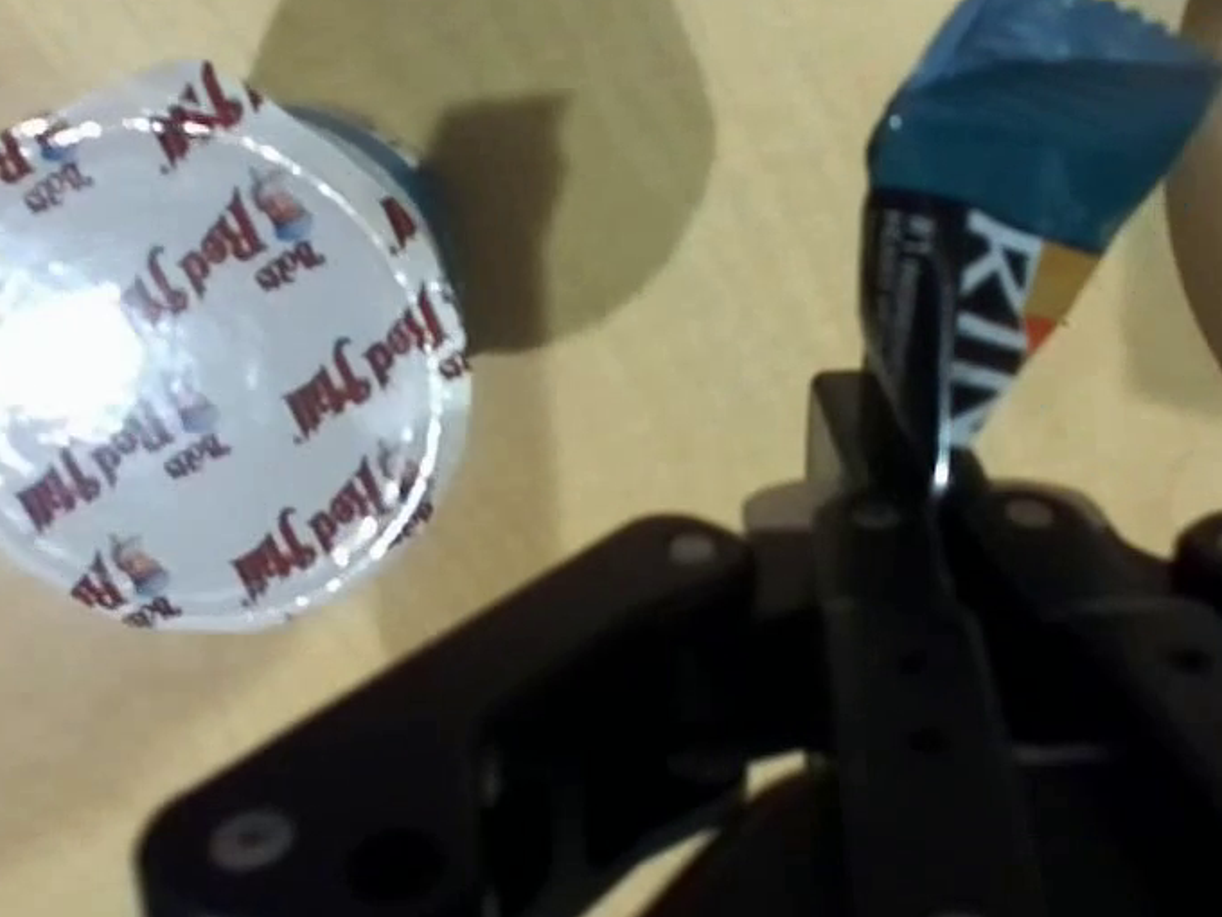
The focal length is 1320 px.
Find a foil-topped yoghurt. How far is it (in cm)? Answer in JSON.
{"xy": [191, 358], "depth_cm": 22.1}
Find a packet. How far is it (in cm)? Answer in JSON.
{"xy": [1034, 117], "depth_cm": 14.0}
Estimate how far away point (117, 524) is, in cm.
23.0
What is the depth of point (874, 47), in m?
0.284
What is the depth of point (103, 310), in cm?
21.9
